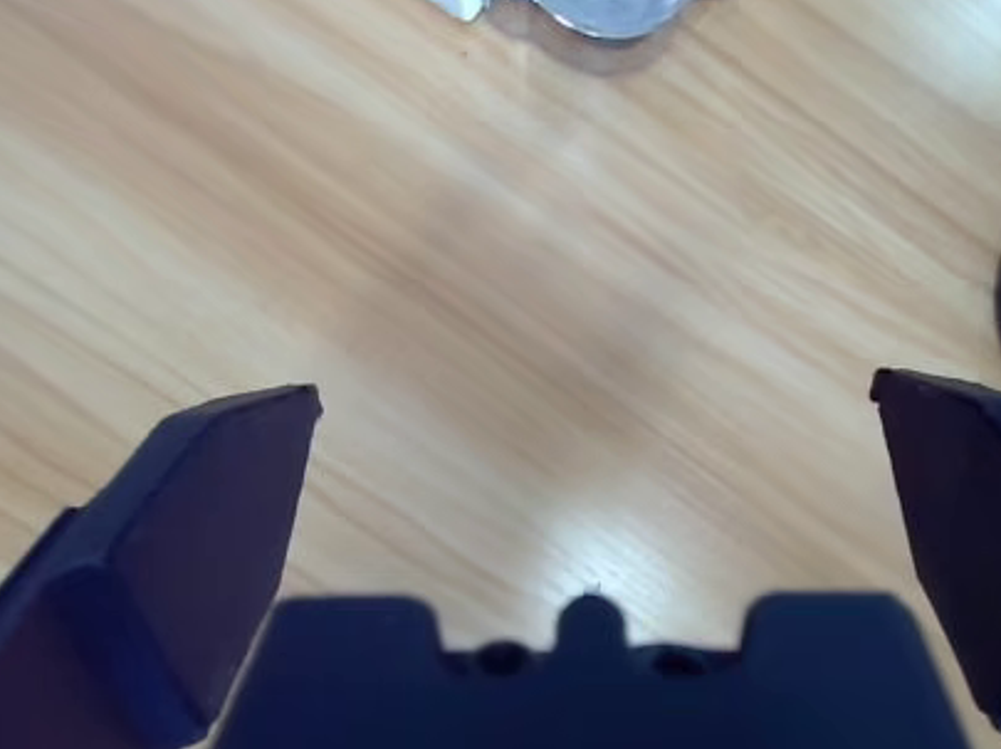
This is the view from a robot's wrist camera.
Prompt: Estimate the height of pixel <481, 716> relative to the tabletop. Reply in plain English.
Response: Measured up from the tabletop, pixel <481, 716> is at 23.0 centimetres.

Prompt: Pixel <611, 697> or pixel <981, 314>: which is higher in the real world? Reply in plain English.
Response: The one that's higher is pixel <611, 697>.

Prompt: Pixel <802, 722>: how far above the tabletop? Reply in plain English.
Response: Pixel <802, 722> is 23.2 centimetres above the tabletop.

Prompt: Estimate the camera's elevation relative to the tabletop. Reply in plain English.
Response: The lens's height over the tabletop is 28.2 centimetres.

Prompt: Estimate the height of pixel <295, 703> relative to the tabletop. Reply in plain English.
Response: Relative to the tabletop, the height of pixel <295, 703> is 22.7 centimetres.

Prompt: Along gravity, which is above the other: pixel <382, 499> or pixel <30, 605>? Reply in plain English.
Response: The one that's higher is pixel <30, 605>.

